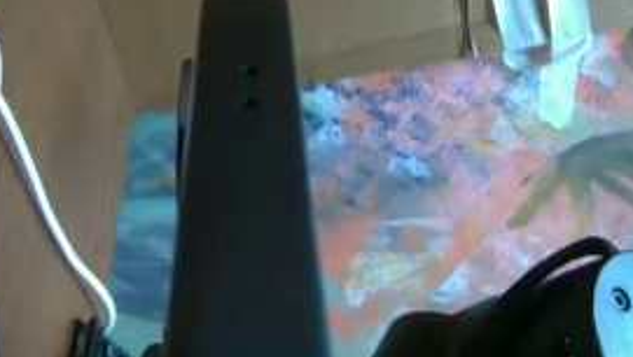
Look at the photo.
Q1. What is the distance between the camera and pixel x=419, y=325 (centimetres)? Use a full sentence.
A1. Relative to the camera, pixel x=419, y=325 sits at a depth of 28.5 centimetres.

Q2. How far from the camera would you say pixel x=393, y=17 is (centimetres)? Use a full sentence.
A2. The range from the camera to pixel x=393, y=17 is 95.7 centimetres.

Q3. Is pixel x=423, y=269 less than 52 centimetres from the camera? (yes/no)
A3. no

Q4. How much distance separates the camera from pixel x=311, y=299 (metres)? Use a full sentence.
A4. The distance from the camera to pixel x=311, y=299 is 0.076 metres.

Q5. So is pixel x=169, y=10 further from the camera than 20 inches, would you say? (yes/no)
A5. yes

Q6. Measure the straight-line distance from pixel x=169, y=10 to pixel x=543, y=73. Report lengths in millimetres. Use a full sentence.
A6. The straight-line distance between pixel x=169, y=10 and pixel x=543, y=73 is 507 millimetres.

